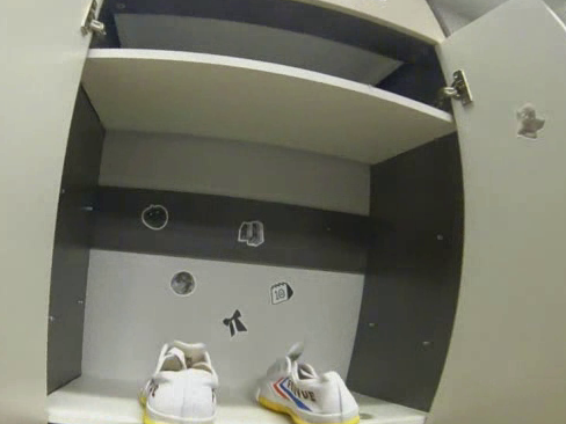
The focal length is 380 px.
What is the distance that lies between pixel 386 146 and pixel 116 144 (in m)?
0.441

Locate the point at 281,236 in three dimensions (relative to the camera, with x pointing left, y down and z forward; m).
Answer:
(0.003, 0.048, 0.632)

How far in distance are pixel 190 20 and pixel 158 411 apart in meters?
0.572

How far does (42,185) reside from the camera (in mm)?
255

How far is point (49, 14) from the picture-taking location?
0.217 m

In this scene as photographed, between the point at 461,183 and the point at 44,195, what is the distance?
461 millimetres

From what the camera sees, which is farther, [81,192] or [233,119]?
[233,119]

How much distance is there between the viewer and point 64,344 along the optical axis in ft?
1.271

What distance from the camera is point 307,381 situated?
33.0cm

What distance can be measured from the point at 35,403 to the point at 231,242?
1.377ft

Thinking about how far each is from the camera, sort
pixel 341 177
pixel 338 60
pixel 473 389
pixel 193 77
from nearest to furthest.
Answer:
pixel 473 389
pixel 193 77
pixel 338 60
pixel 341 177

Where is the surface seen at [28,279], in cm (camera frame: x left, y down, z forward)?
(19.5, 5.4, 23.3)

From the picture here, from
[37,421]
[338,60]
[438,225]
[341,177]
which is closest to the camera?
[37,421]

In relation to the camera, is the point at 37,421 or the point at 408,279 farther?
the point at 408,279

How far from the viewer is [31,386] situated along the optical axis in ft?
0.736

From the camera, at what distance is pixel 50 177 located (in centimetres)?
27.2

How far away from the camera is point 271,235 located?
62.8 centimetres

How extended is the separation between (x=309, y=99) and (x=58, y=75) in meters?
0.295

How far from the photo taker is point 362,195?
68.9cm

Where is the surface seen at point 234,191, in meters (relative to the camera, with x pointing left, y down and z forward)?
(0.079, -0.039, 0.618)

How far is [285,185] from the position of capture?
25.44 inches

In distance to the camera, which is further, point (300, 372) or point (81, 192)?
point (81, 192)

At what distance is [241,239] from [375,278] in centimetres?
24.4
